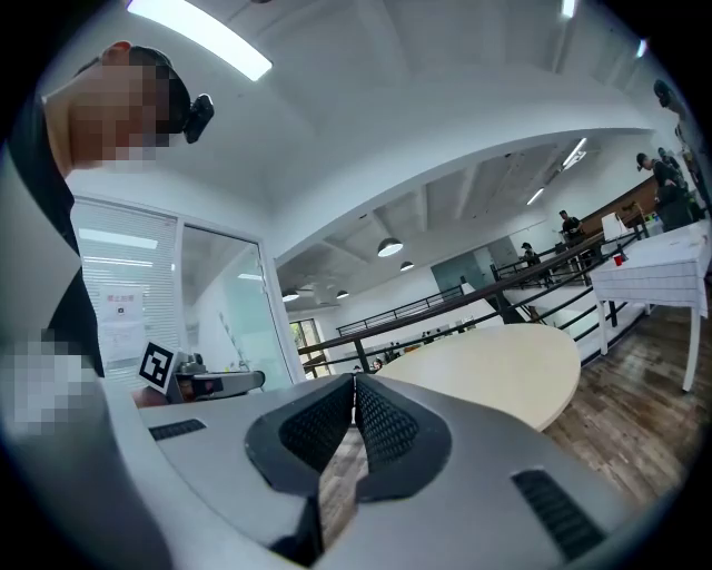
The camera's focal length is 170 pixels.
What's the camera depth reading for the surface at 363,183?
a. 39 centimeters b. 77 centimeters c. 154 centimeters d. 20 centimeters
c. 154 centimeters
please estimate depth for the surface at 282,189
a. 204 centimeters b. 446 centimeters c. 660 centimeters d. 301 centimeters
a. 204 centimeters
the depth at the surface at 427,205?
a. 457 centimeters b. 268 centimeters
a. 457 centimeters
is the surface at 494,346 behind the surface at 426,188 depth-wise
a. No b. Yes
a. No
200 centimeters — is the surface at 251,366 closer than that to the camera?
a. No b. Yes
b. Yes
Is the surface at 307,331 less than 400 centimeters from the camera?
a. No b. Yes
a. No
